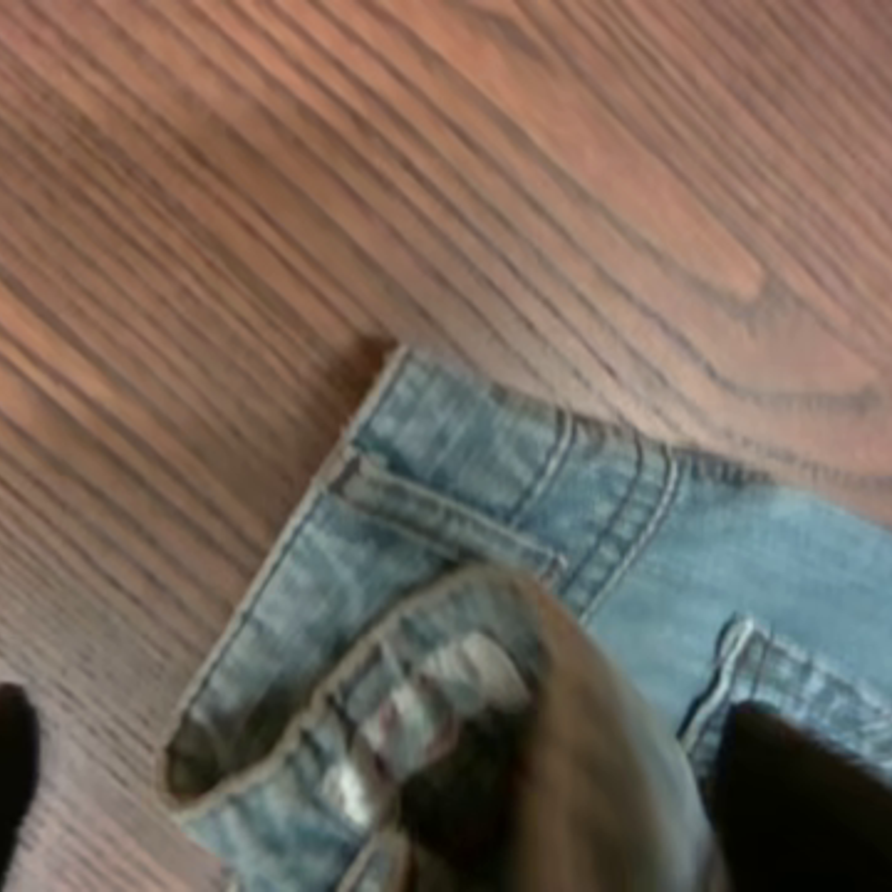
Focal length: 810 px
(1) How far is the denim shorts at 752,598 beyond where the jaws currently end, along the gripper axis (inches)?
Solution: 3 in
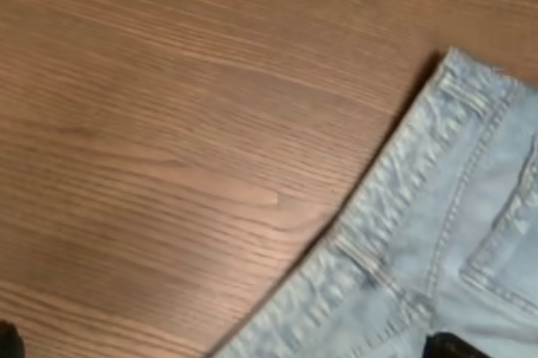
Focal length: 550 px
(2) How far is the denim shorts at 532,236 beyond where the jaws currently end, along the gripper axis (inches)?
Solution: 11 in
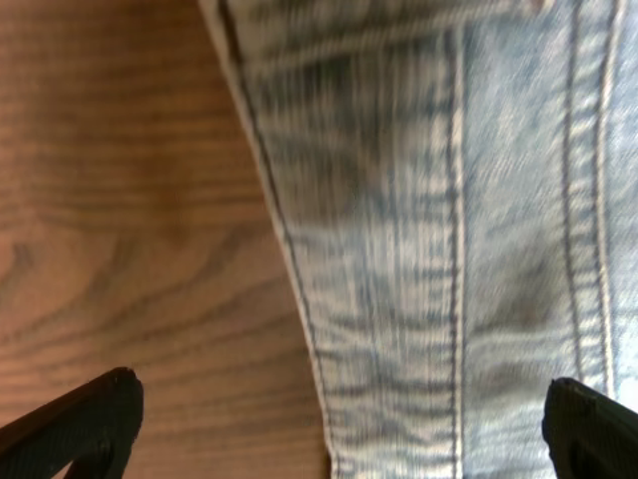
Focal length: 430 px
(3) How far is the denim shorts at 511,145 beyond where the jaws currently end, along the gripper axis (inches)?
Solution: 1 in
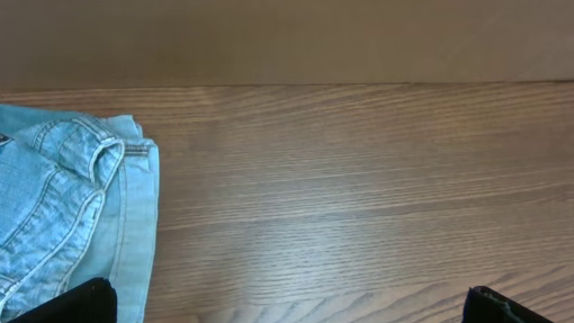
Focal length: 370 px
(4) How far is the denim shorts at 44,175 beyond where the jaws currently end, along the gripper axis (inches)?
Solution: 9 in
